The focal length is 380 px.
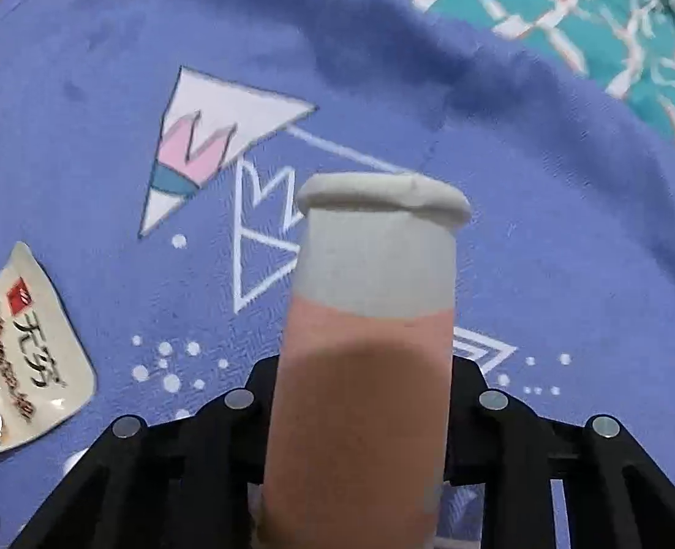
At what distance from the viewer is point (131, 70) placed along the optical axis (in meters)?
0.20

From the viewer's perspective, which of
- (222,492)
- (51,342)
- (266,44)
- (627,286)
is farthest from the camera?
(266,44)

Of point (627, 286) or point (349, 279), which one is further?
point (627, 286)

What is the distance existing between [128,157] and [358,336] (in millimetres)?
173

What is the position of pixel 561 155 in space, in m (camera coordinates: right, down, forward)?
(0.128, -0.066, 0.182)

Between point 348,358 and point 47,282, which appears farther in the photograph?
point 47,282

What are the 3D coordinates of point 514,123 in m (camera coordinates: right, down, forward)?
(0.101, -0.086, 0.188)

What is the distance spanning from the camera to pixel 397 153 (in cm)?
18.2

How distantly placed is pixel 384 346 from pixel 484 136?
0.16 metres

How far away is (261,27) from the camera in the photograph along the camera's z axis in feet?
0.67

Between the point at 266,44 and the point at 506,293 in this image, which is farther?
the point at 266,44

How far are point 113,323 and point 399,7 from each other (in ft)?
0.73

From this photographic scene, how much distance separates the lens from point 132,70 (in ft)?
0.64

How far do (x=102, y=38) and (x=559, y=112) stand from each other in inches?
12.88

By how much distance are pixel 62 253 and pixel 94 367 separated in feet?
0.20

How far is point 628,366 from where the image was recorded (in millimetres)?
145

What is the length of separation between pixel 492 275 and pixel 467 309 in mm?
21

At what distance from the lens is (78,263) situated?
0.15m

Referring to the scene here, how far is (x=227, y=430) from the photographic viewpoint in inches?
2.91

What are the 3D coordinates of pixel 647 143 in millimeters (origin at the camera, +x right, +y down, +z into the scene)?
(200, -81, 172)

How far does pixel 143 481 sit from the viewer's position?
6.0 centimetres

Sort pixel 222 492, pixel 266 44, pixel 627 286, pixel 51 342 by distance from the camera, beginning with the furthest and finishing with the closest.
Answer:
pixel 266 44, pixel 627 286, pixel 51 342, pixel 222 492

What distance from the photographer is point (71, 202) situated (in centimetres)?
16.4
